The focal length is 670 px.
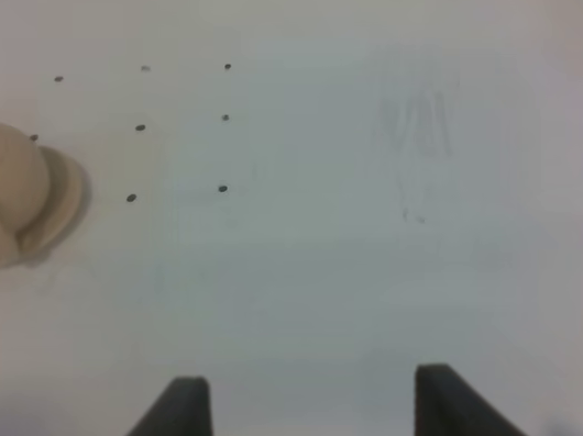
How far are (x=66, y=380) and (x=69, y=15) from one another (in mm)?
370

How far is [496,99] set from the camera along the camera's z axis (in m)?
0.502

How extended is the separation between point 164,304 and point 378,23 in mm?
306

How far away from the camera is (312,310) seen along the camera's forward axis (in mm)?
405

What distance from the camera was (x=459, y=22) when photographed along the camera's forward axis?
56.2 cm

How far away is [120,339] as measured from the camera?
40.8 centimetres

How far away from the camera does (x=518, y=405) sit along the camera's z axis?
357 mm

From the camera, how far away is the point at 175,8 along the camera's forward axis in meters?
0.615

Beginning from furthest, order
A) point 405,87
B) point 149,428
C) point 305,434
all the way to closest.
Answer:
point 405,87 > point 305,434 > point 149,428

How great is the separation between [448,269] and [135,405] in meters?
0.202

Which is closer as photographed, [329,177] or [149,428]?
[149,428]

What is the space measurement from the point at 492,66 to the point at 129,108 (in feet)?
0.938

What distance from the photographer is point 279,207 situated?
0.458m

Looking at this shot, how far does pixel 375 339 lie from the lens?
1.276 ft

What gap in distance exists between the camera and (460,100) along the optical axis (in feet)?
1.655

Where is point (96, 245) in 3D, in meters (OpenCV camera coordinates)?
(-0.133, 0.019, 0.457)

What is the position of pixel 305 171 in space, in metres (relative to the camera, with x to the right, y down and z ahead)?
(0.010, -0.033, 0.476)

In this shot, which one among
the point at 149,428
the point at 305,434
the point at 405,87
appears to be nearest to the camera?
the point at 149,428

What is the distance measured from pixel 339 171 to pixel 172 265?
0.436 feet

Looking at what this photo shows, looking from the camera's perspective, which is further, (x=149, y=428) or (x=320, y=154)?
(x=320, y=154)

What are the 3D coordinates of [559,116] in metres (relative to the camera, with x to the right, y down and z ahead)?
(0.191, -0.072, 0.485)

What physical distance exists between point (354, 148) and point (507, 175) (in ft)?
0.348
